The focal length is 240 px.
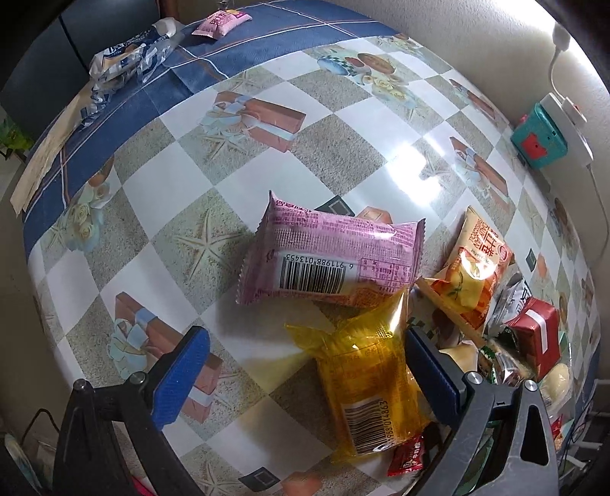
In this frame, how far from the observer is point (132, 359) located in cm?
12.2

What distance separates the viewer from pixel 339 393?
103 mm

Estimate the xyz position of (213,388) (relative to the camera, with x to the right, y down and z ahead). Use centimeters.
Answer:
(-5.8, 8.1, 12.7)

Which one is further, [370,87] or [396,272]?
[370,87]

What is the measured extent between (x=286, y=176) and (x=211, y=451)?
20.6 cm

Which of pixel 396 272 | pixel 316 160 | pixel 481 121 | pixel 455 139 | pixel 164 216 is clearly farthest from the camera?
pixel 481 121

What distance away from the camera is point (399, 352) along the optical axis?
0.337 feet

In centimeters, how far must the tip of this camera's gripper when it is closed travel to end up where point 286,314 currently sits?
1.6

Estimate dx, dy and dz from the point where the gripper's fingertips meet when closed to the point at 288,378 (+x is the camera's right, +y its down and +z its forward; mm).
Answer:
(-9, 38, 3)

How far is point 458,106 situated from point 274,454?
420 mm

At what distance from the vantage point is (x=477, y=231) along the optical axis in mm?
144

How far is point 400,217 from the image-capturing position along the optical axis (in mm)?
163

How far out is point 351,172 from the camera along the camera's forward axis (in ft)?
0.55

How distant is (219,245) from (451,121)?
28.2 cm

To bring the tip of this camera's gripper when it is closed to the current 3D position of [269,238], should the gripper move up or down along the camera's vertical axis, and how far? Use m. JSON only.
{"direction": "up", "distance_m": 0.047}

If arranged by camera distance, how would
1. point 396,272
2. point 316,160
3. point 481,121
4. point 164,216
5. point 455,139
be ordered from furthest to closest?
point 481,121 > point 455,139 > point 316,160 > point 164,216 > point 396,272

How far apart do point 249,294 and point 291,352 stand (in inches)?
1.84

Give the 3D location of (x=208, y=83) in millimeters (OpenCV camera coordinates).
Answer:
(-99, -185, 176)

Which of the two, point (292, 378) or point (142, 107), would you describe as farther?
point (142, 107)

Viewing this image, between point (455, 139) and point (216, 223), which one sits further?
point (455, 139)

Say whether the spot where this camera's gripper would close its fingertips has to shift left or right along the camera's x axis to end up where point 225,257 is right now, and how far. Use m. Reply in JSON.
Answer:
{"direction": "left", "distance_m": 0.050}

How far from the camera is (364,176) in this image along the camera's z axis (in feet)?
0.55

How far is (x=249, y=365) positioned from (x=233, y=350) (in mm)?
14

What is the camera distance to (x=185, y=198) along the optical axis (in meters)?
0.15

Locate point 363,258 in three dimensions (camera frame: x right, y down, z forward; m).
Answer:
(0.030, -0.002, 0.115)

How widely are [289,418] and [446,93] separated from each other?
40.0cm

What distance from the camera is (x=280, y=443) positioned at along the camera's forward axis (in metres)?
0.12
